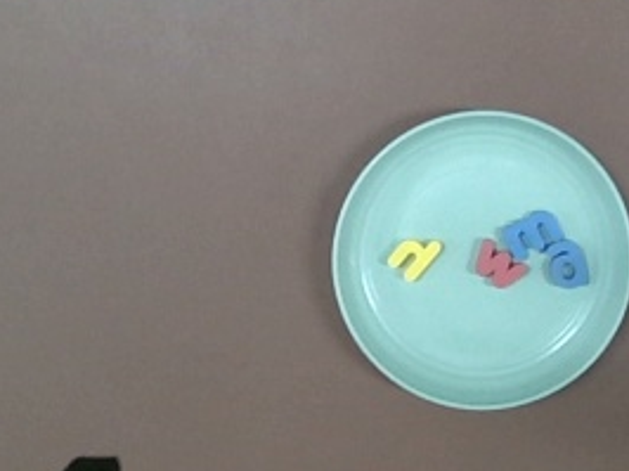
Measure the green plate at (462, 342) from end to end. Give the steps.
Real size ≈ 20.0 cm
Endpoints: (378, 366), (590, 154)
Apparent size = sqrt((590 - 378)^2 + (366 - 154)^2) = 300 px
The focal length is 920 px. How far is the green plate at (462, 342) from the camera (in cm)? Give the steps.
Distance = focal length * real size / apparent size = 920 * 20.0 / 300 = 61.3 cm
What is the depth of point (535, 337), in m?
0.632
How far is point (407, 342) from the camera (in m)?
0.627
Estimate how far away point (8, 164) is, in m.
0.615
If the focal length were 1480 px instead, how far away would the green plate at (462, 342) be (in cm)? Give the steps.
Distance = focal length * real size / apparent size = 1480 * 20.0 / 300 = 98.7 cm
